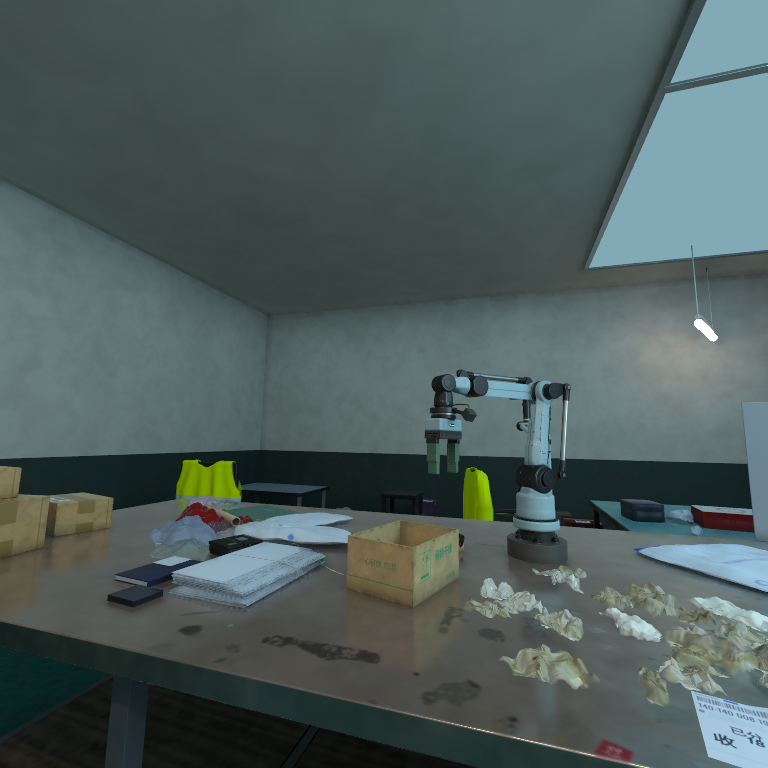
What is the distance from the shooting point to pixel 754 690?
1.708 feet

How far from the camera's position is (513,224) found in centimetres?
298.0

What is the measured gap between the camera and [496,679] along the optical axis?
0.535 meters

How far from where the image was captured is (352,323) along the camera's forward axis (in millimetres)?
4941

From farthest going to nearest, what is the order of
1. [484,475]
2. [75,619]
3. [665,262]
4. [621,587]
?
[665,262] → [484,475] → [621,587] → [75,619]

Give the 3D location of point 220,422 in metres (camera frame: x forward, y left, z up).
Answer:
(4.415, 1.790, -0.422)

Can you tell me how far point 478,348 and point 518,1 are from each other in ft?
10.437

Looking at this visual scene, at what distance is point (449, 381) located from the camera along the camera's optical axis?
3.341 ft

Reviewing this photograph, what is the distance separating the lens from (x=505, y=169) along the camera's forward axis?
93.61 inches

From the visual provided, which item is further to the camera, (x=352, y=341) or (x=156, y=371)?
(x=352, y=341)

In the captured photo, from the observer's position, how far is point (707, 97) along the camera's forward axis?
1846 mm

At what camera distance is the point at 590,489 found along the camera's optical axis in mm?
3923

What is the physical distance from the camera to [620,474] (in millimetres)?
3864

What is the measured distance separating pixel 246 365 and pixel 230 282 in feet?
3.526

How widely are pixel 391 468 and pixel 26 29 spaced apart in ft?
13.331

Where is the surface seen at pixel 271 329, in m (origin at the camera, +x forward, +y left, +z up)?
(5.283, 1.474, 0.714)

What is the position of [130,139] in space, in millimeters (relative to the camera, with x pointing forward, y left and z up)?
(2188, 1376, 1327)

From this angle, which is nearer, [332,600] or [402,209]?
[332,600]

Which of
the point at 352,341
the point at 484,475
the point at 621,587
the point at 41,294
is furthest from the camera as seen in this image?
the point at 352,341

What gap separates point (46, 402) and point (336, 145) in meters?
2.568

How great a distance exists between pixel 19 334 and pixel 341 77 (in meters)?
2.558

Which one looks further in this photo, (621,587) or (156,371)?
(156,371)

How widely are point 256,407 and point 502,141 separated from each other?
398.0 cm
